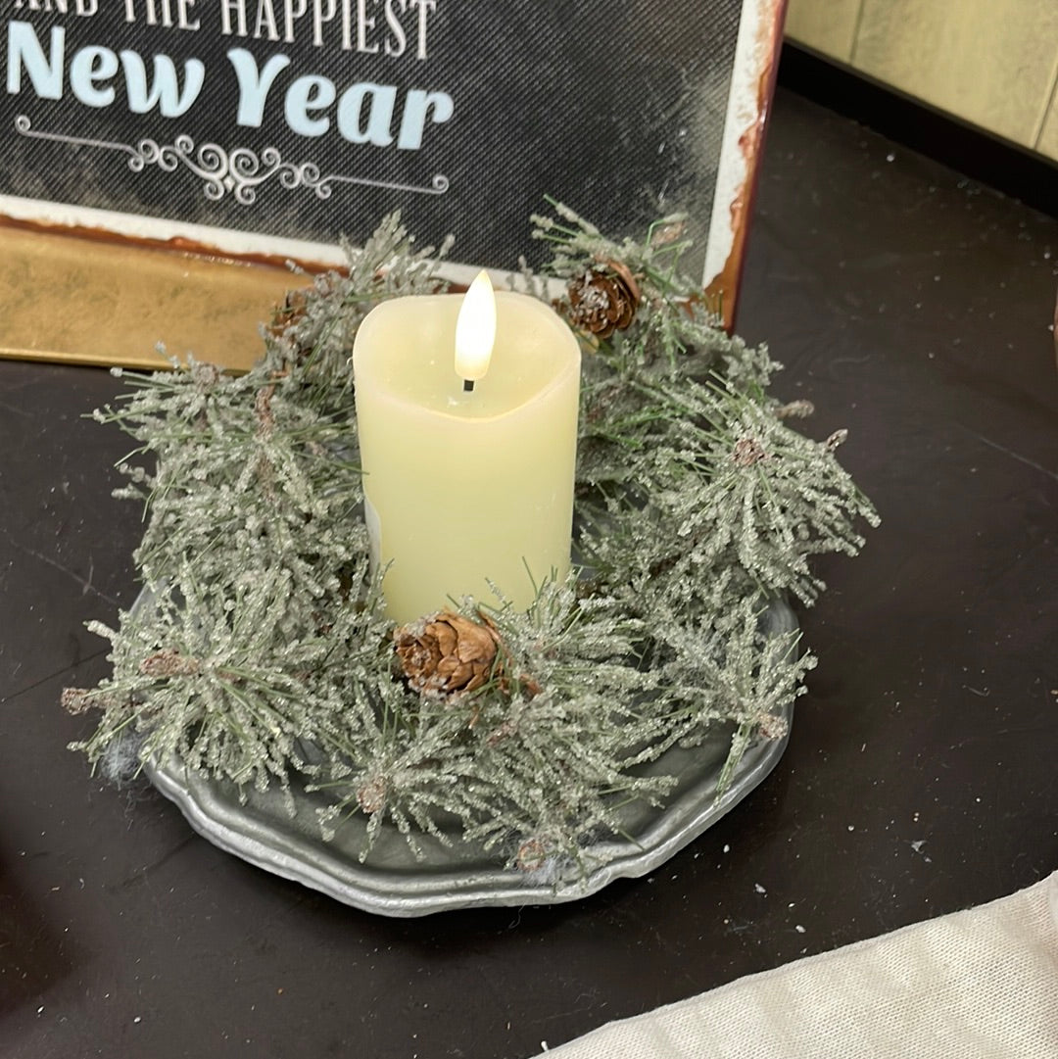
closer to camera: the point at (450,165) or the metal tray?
the metal tray

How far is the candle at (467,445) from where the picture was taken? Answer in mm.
618 mm

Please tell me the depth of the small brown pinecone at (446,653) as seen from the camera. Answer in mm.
599 mm

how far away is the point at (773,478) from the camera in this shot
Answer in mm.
659 mm

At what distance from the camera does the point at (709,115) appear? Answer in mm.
799 mm

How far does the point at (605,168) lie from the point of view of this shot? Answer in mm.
826 mm

